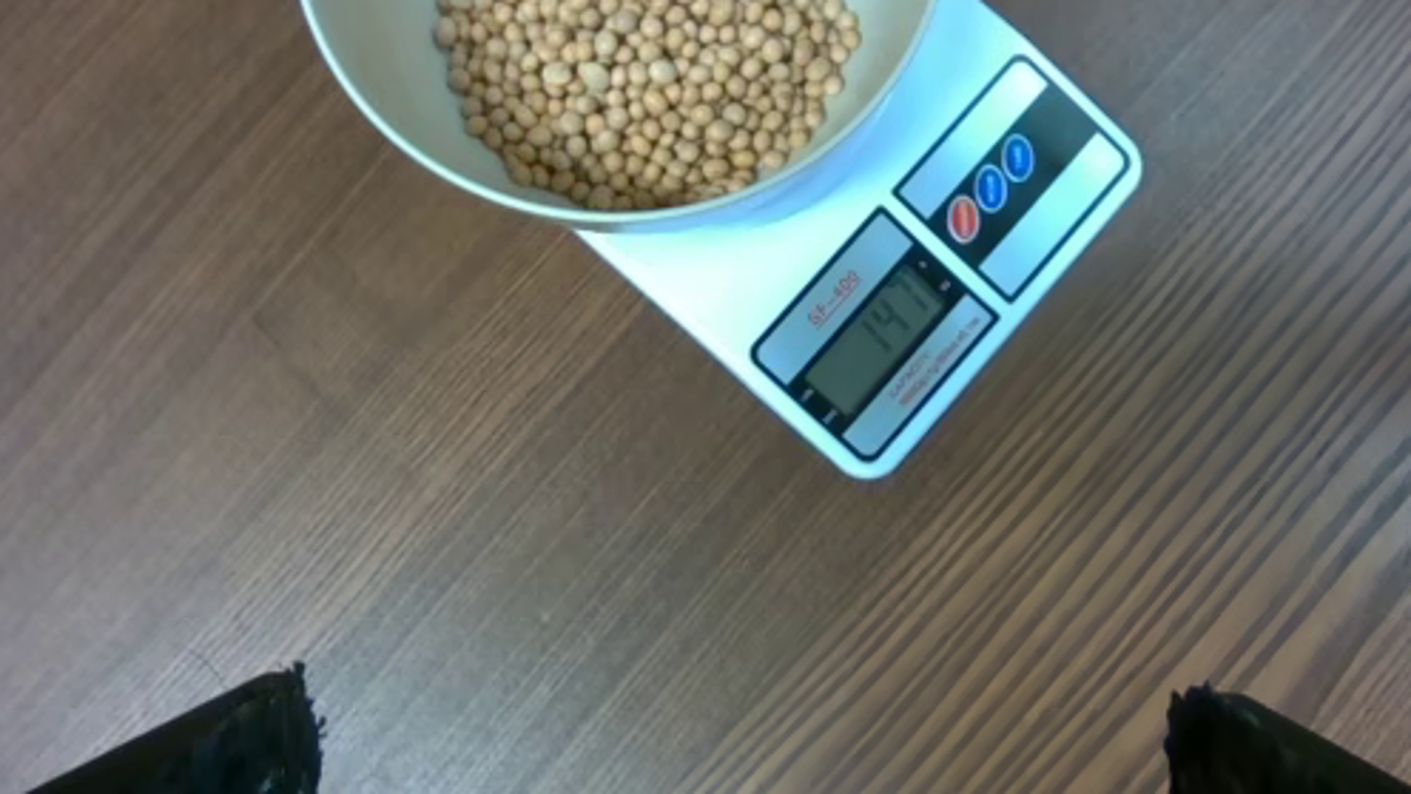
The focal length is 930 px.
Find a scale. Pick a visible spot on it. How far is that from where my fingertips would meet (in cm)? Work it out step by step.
Where the fingertips would meet: pixel (758, 731), depth ~ 9.5 cm
Scale: pixel (857, 300), depth ~ 30.5 cm
Ahead = object depth - fingertip depth = 30.5 - 9.5 = 21.0 cm
Right of the fingertips ~ 3.0 cm
Down from the fingertips ~ -6.8 cm
Straight-line distance = sqrt(ahead**2 + right**2 + down**2) = sqrt(21.0**2 + 3.0**2 + (-6.8)**2) = 22.3 cm
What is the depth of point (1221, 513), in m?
0.32
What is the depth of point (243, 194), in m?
0.33
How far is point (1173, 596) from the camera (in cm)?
31.6
